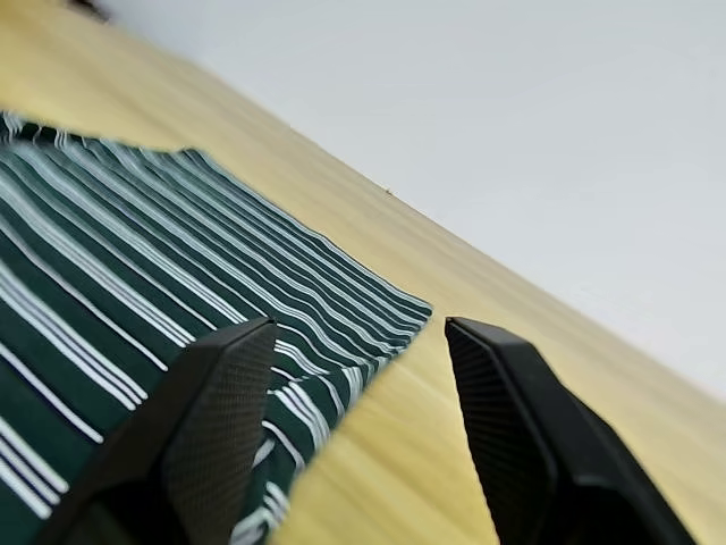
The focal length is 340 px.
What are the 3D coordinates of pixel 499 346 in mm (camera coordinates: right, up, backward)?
(28, -11, -71)

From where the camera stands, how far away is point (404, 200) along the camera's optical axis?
0.774 m

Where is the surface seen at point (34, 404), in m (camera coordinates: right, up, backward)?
(-0.118, -0.040, -0.122)

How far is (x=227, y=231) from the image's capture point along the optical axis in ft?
0.953

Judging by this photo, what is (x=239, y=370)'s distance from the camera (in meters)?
0.075

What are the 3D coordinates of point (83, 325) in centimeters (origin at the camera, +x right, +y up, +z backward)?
(-12.7, -1.4, -15.6)

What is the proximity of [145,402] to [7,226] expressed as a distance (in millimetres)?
191

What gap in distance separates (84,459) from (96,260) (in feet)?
0.381

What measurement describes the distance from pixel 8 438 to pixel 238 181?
0.333 metres

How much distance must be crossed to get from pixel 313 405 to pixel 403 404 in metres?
0.067

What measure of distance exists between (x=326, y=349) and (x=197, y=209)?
0.570 ft

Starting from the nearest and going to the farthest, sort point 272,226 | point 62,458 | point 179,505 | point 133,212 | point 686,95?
point 179,505
point 62,458
point 133,212
point 272,226
point 686,95

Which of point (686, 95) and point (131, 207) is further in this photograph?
point (686, 95)

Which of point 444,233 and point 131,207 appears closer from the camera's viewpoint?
point 131,207

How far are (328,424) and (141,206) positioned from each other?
213 mm

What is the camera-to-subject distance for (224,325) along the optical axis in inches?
7.81

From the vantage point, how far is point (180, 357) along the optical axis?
70 mm

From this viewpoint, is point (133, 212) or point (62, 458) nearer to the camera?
point (62, 458)

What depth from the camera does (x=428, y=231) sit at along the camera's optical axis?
61.9 cm

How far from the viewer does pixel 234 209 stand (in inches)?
12.99

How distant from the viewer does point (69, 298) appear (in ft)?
0.536

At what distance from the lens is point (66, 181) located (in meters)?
0.232

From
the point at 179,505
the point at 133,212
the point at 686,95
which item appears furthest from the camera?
the point at 686,95
